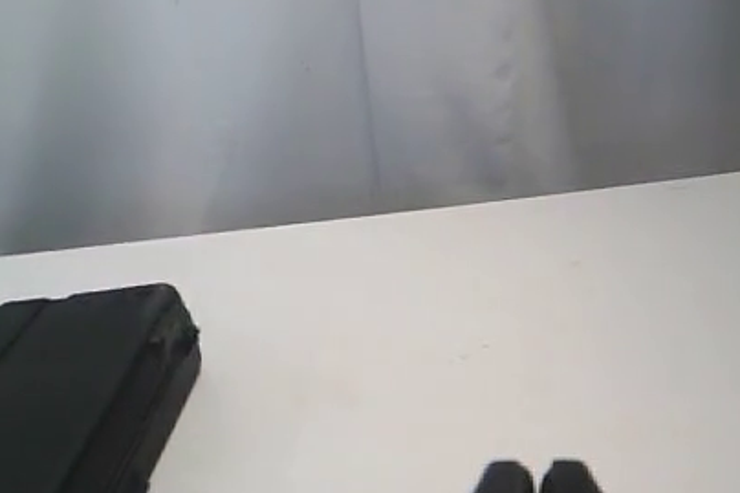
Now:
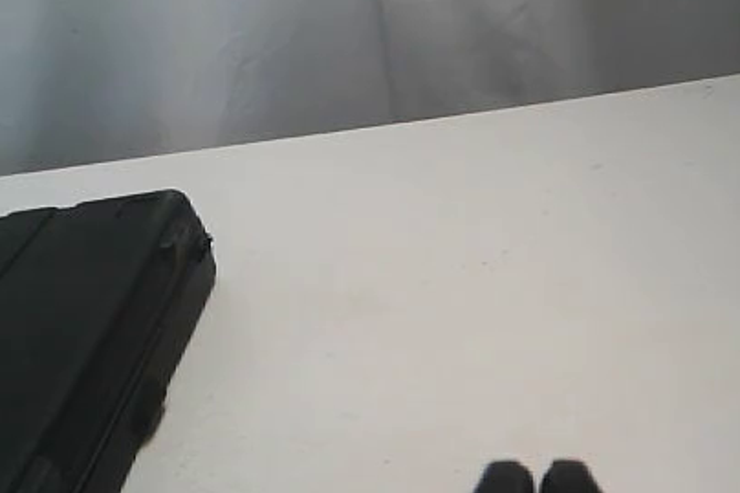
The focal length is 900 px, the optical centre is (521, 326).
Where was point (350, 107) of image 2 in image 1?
[336, 194]
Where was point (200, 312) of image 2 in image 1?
[185, 402]
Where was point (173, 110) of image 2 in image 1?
[162, 194]
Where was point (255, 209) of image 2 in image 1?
[242, 298]
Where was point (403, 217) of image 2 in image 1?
[386, 309]
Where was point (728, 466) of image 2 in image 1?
out of view
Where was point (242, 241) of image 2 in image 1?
[228, 330]
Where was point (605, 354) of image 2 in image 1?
[579, 452]
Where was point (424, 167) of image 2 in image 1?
[407, 260]
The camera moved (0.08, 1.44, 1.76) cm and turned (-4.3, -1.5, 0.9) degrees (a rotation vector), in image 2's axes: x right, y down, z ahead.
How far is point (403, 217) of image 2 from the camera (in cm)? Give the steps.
In image 1: (386, 309)
Lens distortion: small
Without the rotation = (386, 309) rotated by (4.3, 1.5, -0.9) degrees = (409, 243)
Parallax in y = 243 - 217 = 26 px
Pixels from centre = 243 - 326 = -83 px
Depth = (focal length * move down - pixels from centre * move ahead) / parallax = (900 * 1.44 - (-83) * 1.76) / 26 = (1296 - (-146.08)) / 26 = 1442.08 / 26 = 55.5 cm
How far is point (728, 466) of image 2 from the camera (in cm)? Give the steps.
In image 1: out of view, so can't triangulate
Depth ≈ 35.5 cm
